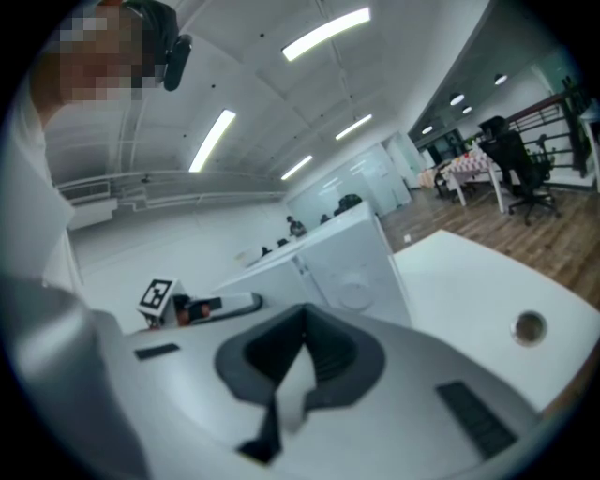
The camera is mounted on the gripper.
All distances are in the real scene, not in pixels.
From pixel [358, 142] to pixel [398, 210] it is 9.0ft.
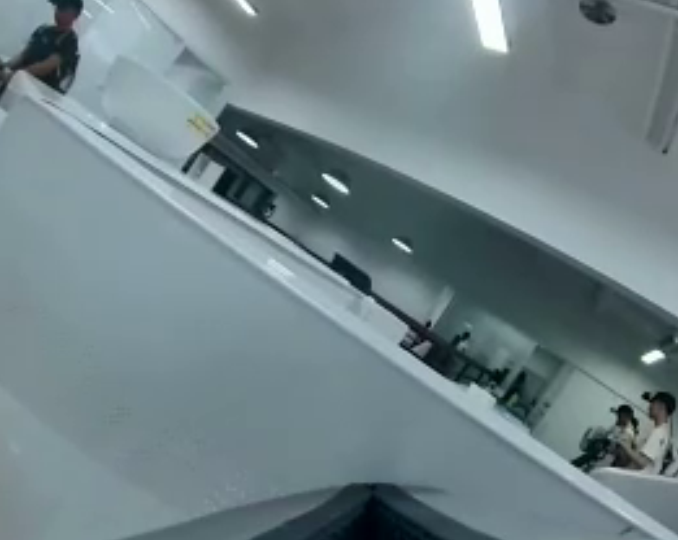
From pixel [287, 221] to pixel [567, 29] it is 14.8ft.
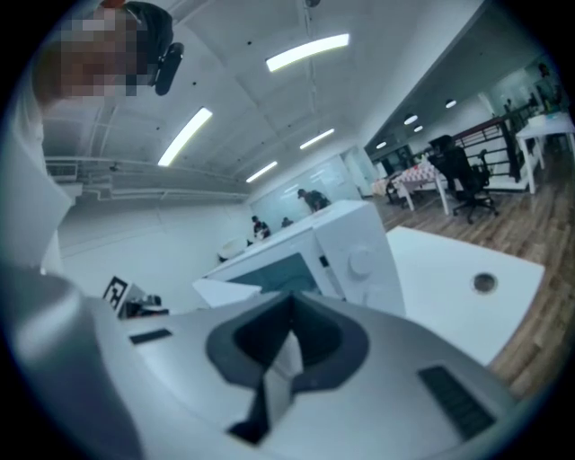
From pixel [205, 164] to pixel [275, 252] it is 15.9ft.
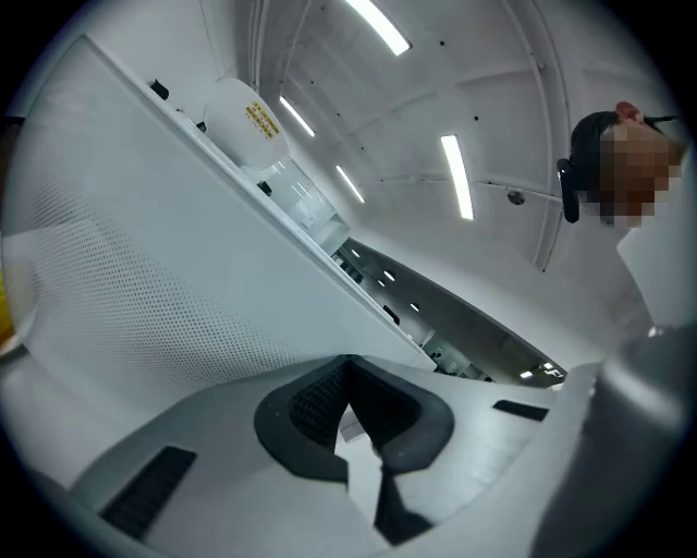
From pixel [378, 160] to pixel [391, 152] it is 2.1ft.
